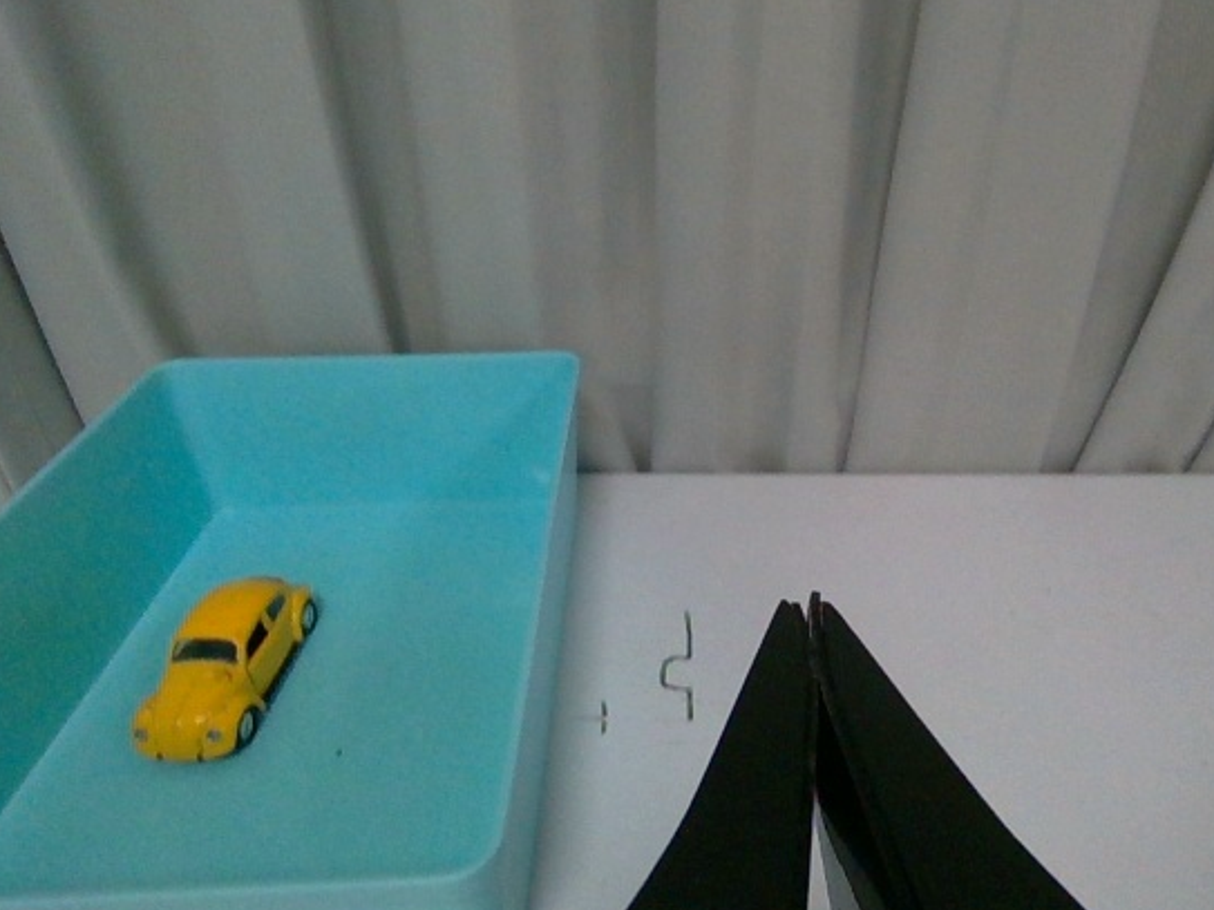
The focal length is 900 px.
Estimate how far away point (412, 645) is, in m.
0.45
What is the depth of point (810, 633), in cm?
9.0
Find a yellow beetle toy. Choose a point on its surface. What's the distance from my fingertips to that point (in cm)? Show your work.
Where the fingertips would meet: pixel (786, 608), depth ≈ 10.2 cm
Yellow beetle toy: pixel (224, 667), depth ≈ 39.7 cm
Forward = object depth - fingertip depth = 39.7 - 10.2 = 29.5 cm
Right of the fingertips ≈ -22.6 cm
Down from the fingertips ≈ 9.0 cm
Straight-line distance = √(forward² + right² + down²) = √(29.5² + (-22.6)² + 9.0²) = 38.2 cm
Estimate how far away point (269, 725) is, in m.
0.41
